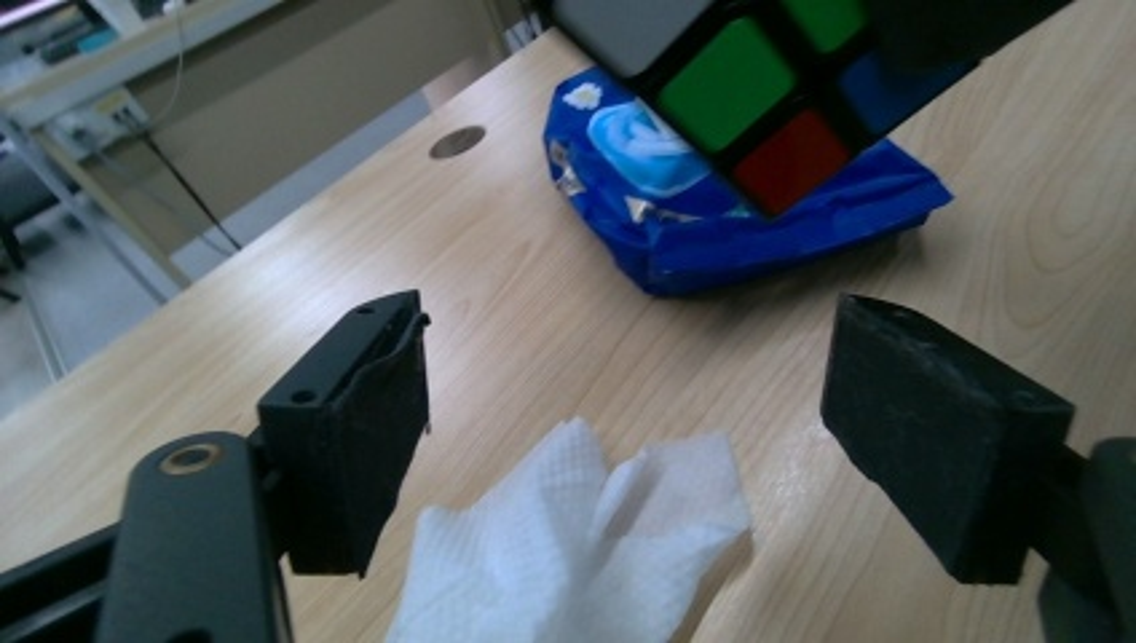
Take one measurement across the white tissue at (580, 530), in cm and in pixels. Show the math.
Real size ≈ 10.8 cm
Endpoints: (419, 530), (740, 530)
Size in the image = 740 - 419 = 321 px
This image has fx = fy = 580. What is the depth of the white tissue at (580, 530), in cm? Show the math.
Distance from the camera = focal length · real size / size in the image = 580 · 10.8 / 321 = 19.5 cm
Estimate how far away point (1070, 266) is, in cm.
20.7
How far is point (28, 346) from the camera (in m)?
2.123
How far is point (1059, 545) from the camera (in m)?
0.064
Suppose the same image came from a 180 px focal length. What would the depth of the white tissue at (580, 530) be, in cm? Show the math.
Distance from the camera = focal length · real size / size in the image = 180 · 10.8 / 321 = 6.1 cm
